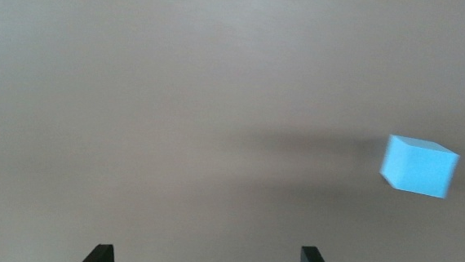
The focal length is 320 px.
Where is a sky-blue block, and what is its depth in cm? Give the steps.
Pixel: (417, 166)
Edges: (412, 191), (426, 140)
Apparent size = √((426 − 412)² + (191 − 140)²) = 53 px
Real size ≈ 7.1 cm
Distance = focal length × real size / apparent size = 320 × 7.1 / 53 = 42.9 cm
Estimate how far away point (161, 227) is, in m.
0.54
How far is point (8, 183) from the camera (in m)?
0.57
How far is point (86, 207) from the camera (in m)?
0.56
